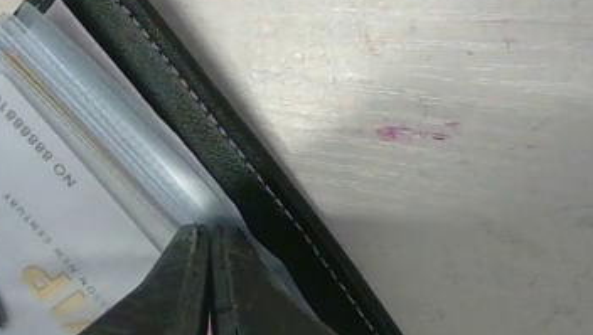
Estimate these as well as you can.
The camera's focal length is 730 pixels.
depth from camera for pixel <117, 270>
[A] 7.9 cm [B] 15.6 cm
B
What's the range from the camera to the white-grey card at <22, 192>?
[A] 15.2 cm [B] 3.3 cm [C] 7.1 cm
A
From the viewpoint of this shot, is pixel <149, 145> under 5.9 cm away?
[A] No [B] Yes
A
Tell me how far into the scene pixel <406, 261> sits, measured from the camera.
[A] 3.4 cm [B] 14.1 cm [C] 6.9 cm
B
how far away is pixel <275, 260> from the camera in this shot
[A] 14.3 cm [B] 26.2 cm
A
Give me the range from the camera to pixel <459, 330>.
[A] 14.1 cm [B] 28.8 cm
A
